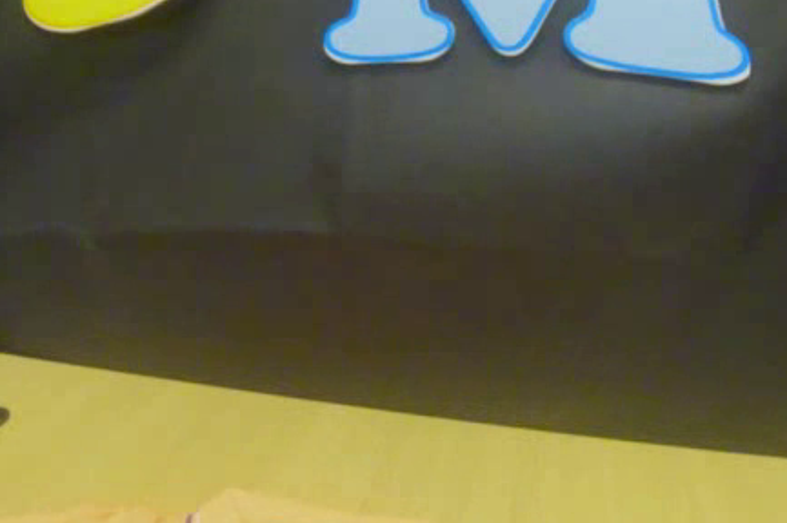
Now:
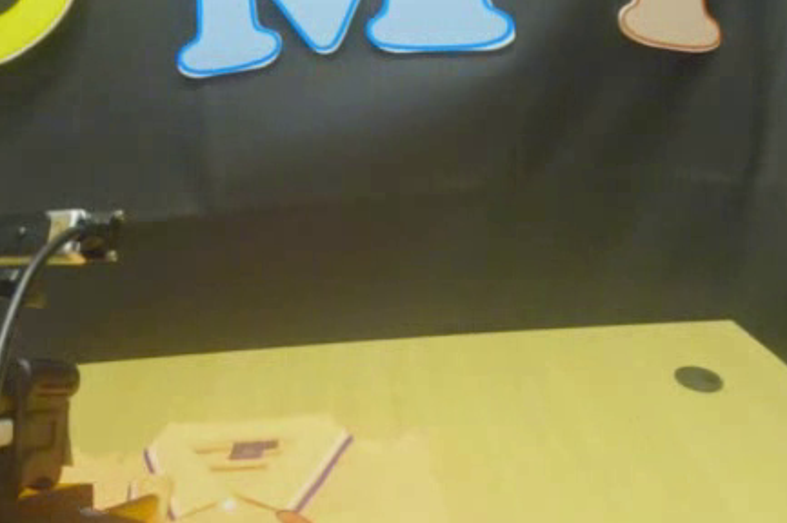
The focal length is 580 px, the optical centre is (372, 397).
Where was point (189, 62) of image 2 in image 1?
[338, 44]
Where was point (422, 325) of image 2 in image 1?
[570, 417]
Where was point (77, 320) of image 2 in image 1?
[163, 334]
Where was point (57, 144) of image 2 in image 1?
[176, 122]
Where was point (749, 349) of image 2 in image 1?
out of view
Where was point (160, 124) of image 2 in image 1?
[295, 115]
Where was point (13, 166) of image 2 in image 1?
[125, 139]
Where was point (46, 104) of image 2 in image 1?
[168, 74]
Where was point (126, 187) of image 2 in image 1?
[244, 186]
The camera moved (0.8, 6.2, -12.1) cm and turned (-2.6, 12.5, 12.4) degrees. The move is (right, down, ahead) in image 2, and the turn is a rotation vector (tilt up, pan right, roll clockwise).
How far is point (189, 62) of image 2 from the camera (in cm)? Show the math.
Match in image 1: (338, 44)
Lens distortion: too large to triangulate
Estimated depth ≈ 48.5 cm
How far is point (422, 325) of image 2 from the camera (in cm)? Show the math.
Match in image 1: (570, 417)
Lens distortion: too large to triangulate
Estimated depth ≈ 65.2 cm
